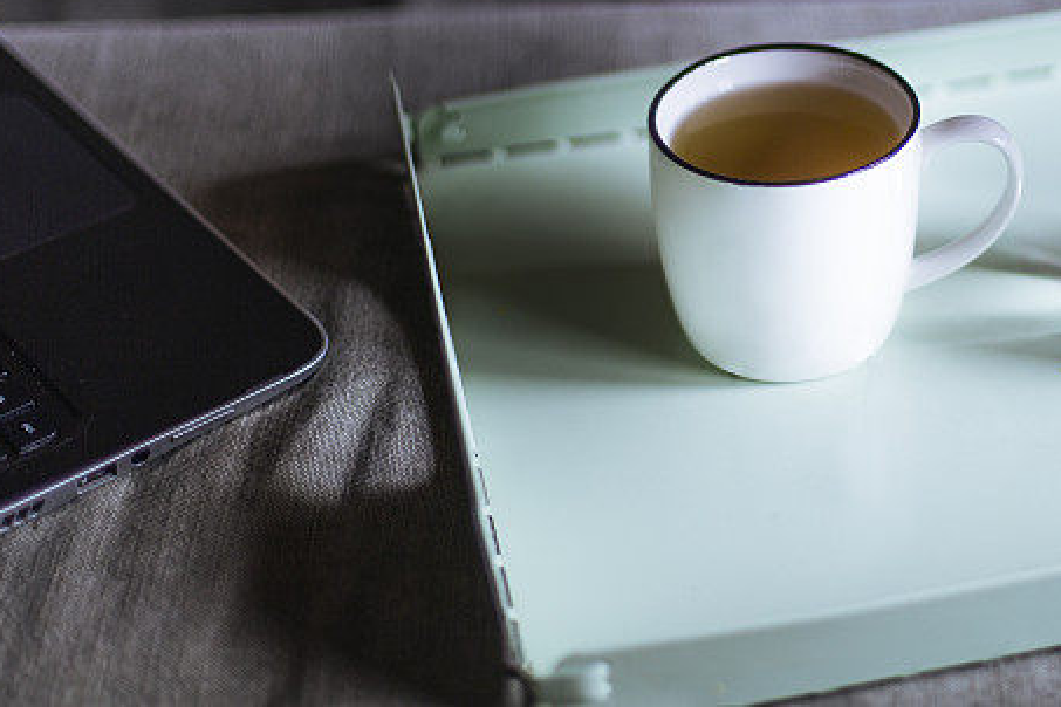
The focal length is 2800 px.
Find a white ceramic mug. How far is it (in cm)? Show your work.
Location: (804, 232)
Endpoints: (678, 303), (991, 120)
Apparent size = sqrt((991 - 678)^2 + (303 - 120)^2) = 363 px
Real size: about 11.3 cm
Depth = focal length * real size / apparent size = 2800 * 11.3 / 363 = 87.2 cm
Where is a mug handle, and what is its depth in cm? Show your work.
Location: (1001, 207)
Endpoints: (945, 277), (989, 118)
Apparent size = sqrt((989 - 945)^2 + (277 - 118)^2) = 165 px
Real size: about 5.4 cm
Depth = focal length * real size / apparent size = 2800 * 5.4 / 165 = 91.6 cm
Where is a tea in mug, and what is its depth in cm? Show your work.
Location: (785, 134)
Endpoints: (671, 141), (902, 129)
Apparent size = sqrt((902 - 671)^2 + (141 - 129)^2) = 231 px
Real size: about 7.5 cm
Depth = focal length * real size / apparent size = 2800 * 7.5 / 231 = 90.9 cm
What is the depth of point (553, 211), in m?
0.99
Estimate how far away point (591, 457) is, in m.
0.87
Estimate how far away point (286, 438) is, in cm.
88.9
